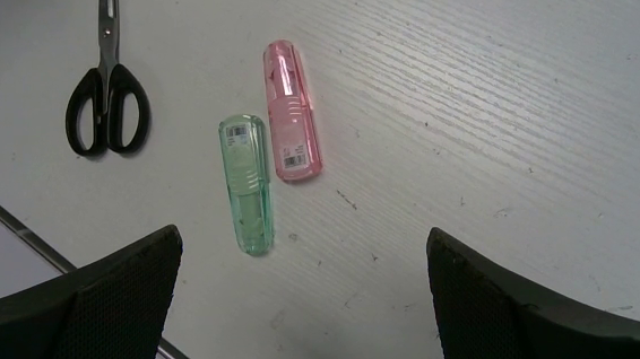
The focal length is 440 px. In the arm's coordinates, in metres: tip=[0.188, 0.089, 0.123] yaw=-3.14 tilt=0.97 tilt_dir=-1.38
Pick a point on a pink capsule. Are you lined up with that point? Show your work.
Pink capsule: pixel (296, 157)
Spot straight below the gripper: (362, 226)
Offset right in the picture ≈ -0.036 m
Offset up in the picture ≈ 0.040 m
Picture right, in the arm's axes = (cos(yaw), sin(yaw)) = (cos(-3.14), sin(-3.14)) = (-1.000, -0.002)
Picture up, in the arm's axes = (-sin(yaw), cos(yaw)) = (0.002, -1.000)
Move = offset right × picture right + offset up × picture up = -0.036 × (-1.000, -0.002) + 0.040 × (0.002, -1.000) = (0.036, -0.040) m
Target = tip + move = (0.188, 0.089) + (0.036, -0.040) = (0.224, 0.049) m
Distance to move = √(0.036² + (-0.040)²) = 0.054 m
Lined up (within 0.02 m)? 0.054 ≥ 0.02, so no
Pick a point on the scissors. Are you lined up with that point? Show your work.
Scissors: pixel (109, 84)
Spot straight below the gripper: (362, 226)
Offset right in the picture ≈ -0.173 m
Offset up in the picture ≈ 0.094 m
Picture right, in the arm's axes = (cos(yaw), sin(yaw)) = (cos(-3.14), sin(-3.14)) = (-1.000, -0.002)
Picture up, in the arm's axes = (-sin(yaw), cos(yaw)) = (0.002, -1.000)
Move = offset right × picture right + offset up × picture up = -0.173 × (-1.000, -0.002) + 0.094 × (0.002, -1.000) = (0.173, -0.094) m
Target = tip + move = (0.188, 0.089) + (0.173, -0.094) = (0.361, -0.005) m
Distance to move = √(0.173² + (-0.094)²) = 0.197 m
Lined up (within 0.02 m)? 0.197 ≥ 0.02, so no
